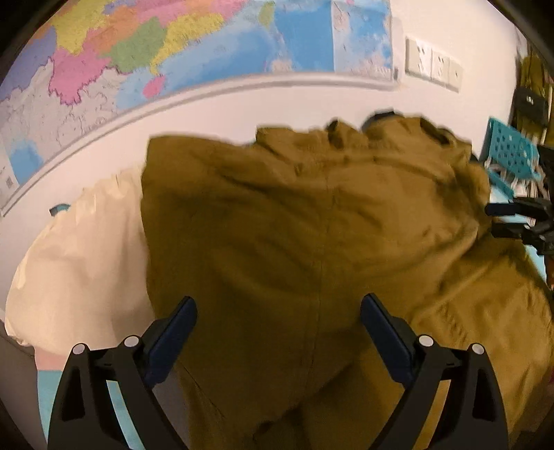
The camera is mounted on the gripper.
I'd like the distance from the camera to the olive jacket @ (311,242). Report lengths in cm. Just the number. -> 15.1
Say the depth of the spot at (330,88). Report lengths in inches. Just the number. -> 11.4
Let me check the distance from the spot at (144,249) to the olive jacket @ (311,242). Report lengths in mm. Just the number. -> 128
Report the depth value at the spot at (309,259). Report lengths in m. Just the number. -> 0.144
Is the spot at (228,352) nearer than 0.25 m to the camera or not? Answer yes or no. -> yes
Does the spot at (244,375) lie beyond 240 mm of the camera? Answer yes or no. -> no
